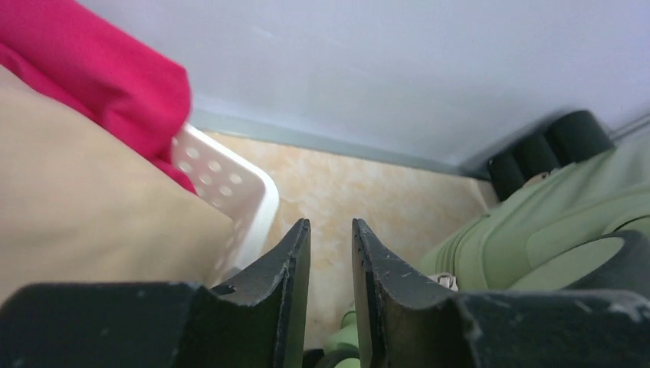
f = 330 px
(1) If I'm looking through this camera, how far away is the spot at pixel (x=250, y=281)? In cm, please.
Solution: 7.8 centimeters.
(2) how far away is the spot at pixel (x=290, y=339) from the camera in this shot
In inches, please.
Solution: 3.5 inches.
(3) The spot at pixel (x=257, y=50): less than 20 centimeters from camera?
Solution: No.
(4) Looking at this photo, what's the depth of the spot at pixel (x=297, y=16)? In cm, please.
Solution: 27.4 centimeters.
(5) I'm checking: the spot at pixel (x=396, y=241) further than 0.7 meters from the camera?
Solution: No.
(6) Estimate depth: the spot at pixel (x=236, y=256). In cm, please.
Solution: 16.9 centimeters.
